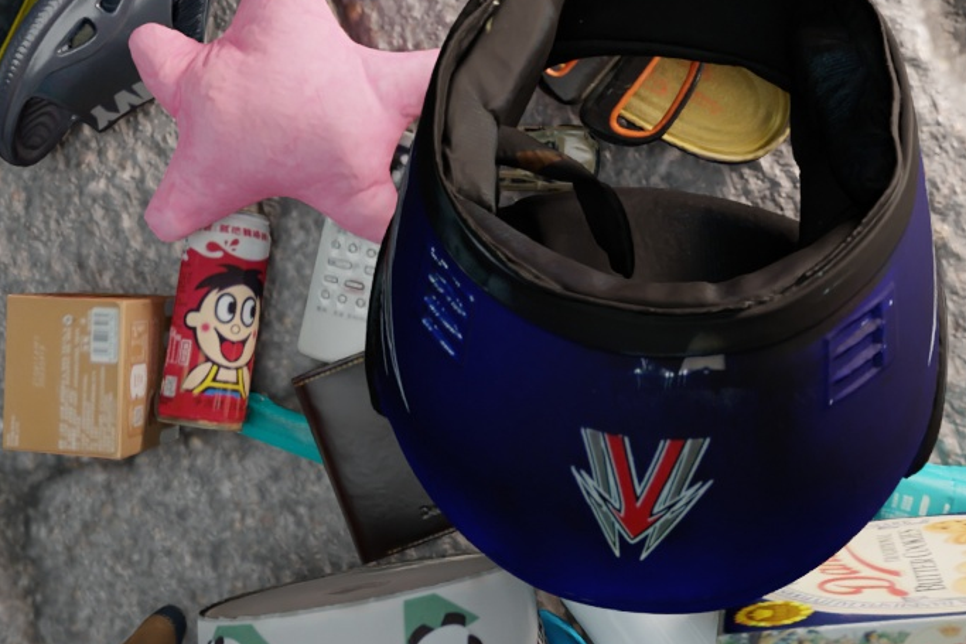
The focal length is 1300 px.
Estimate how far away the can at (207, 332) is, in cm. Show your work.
Edges: (233, 213), (199, 428)
Actual size across the view ≈ 13.3 cm
Apparent size = √((233 − 199)² + (428 − 213)²) = 218 px
Distance from the camera = focal length × actual size ÷ apparent size = 1300 × 13.3 ÷ 218 = 79.3 cm
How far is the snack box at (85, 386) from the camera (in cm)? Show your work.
Edges: (4, 375), (160, 375)
Actual size across the view ≈ 9.6 cm
Apparent size = 160 − 4 = 156 px
Distance from the camera = focal length × actual size ÷ apparent size = 1300 × 9.6 ÷ 156 = 80.0 cm
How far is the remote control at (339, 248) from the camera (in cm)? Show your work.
Edges: (404, 131), (350, 356)
Actual size across the view ≈ 14.2 cm
Apparent size = √((404 − 350)² + (356 − 131)²) = 231 px
Distance from the camera = focal length × actual size ÷ apparent size = 1300 × 14.2 ÷ 231 = 79.9 cm
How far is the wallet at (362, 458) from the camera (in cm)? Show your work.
Edges: (333, 362), (406, 549)
Actual size across the view ≈ 12.0 cm
Apparent size = √((406 − 333)² + (549 − 362)²) = 201 px
Distance from the camera = focal length × actual size ÷ apparent size = 1300 × 12.0 ÷ 201 = 77.6 cm
